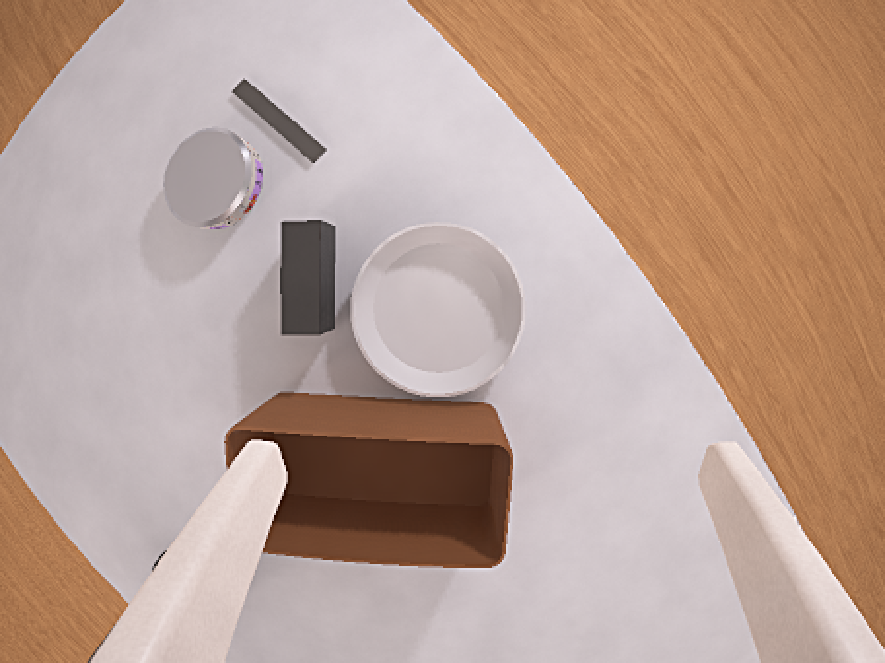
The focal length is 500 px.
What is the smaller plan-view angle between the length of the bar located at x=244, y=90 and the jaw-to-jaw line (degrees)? About 43 deg
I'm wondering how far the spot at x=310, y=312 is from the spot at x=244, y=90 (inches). About 8.6 inches
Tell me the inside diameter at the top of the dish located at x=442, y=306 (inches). About 5.2 inches
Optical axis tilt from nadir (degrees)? About 6 deg
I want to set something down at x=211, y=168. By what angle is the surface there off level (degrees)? About 0 deg
